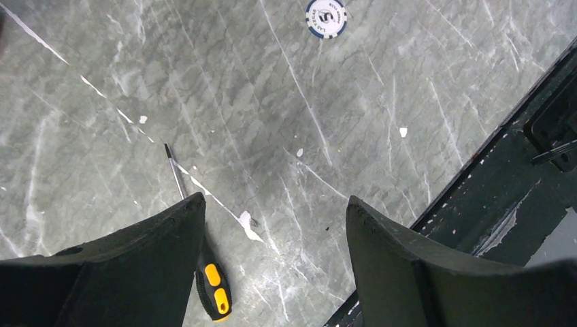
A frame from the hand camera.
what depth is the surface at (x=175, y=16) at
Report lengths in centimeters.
Approximately 25.8 centimeters.
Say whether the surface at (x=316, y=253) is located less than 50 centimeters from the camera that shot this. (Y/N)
Y.
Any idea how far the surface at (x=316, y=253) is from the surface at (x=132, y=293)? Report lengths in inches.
Approximately 8.7 inches.
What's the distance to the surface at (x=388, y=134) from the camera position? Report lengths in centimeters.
Approximately 29.0 centimeters.
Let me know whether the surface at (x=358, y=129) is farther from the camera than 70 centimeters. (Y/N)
N.
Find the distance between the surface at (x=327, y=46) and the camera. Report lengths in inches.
Approximately 11.0 inches.
